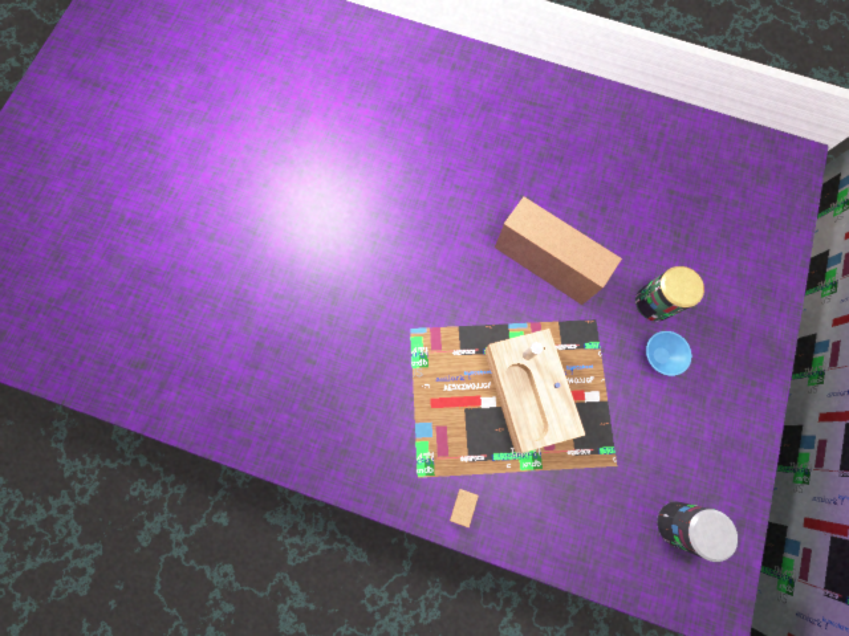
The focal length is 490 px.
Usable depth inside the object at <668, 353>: 3 cm
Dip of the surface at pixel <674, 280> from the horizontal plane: 1 deg
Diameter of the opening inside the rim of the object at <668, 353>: 8 cm
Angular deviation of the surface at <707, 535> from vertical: 90 deg
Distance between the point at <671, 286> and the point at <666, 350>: 14 cm
